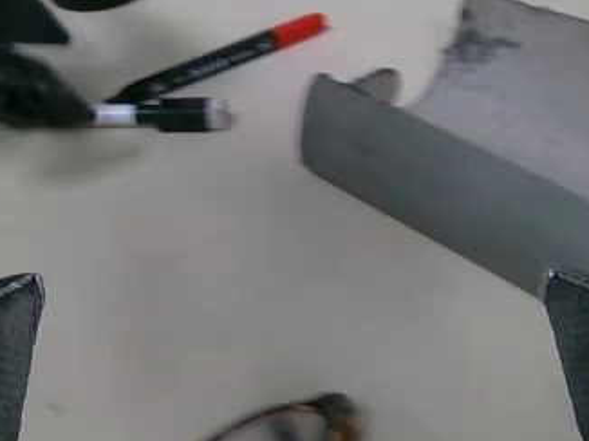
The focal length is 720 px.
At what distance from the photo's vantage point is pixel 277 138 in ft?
0.985

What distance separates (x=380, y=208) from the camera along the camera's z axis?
0.858 feet

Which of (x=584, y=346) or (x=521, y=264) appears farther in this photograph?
(x=521, y=264)

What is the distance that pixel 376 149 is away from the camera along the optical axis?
25.6cm

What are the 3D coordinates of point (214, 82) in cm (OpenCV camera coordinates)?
(-3.8, -6.5, 34.0)

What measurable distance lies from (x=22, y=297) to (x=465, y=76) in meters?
0.274

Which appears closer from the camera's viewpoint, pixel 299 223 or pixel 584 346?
pixel 584 346

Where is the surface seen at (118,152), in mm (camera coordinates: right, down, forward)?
(-73, -28, 294)

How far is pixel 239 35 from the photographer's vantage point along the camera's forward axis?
1.235 ft

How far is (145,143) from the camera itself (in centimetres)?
29.9

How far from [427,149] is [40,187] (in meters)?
0.147

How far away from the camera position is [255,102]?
323mm

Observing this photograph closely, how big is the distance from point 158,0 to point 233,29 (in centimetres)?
6.7

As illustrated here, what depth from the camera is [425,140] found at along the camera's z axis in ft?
0.793

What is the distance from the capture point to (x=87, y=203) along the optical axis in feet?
0.876

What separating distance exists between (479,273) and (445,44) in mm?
163

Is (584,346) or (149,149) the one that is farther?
(149,149)

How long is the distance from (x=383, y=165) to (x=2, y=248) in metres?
0.138

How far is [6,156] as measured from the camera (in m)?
0.293

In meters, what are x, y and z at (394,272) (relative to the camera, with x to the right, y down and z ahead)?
(0.032, 0.017, 0.237)

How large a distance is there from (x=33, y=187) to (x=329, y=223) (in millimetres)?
117
